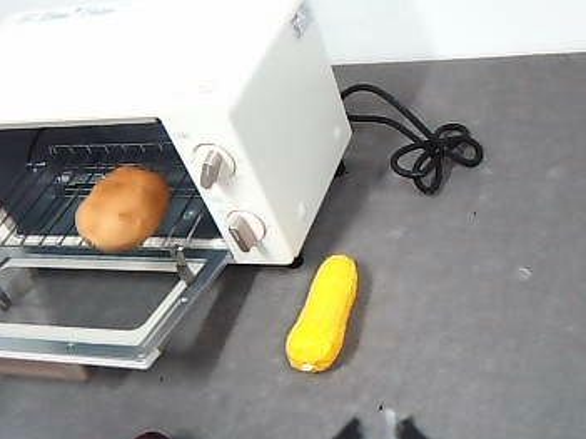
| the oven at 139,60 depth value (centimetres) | 71.3 |
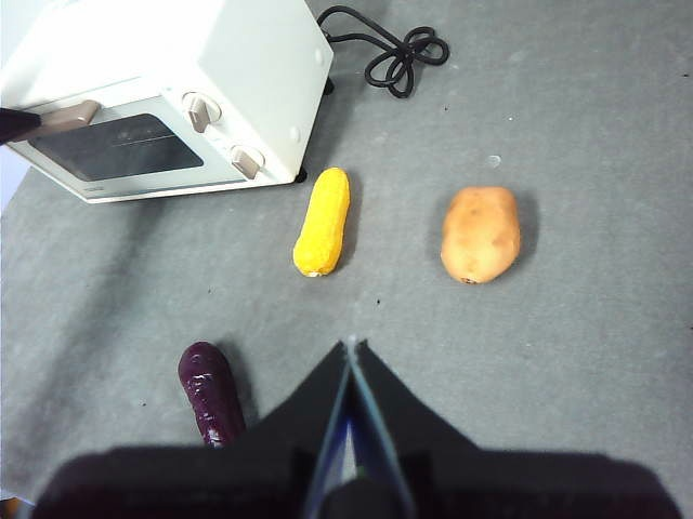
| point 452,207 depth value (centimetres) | 42.7 |
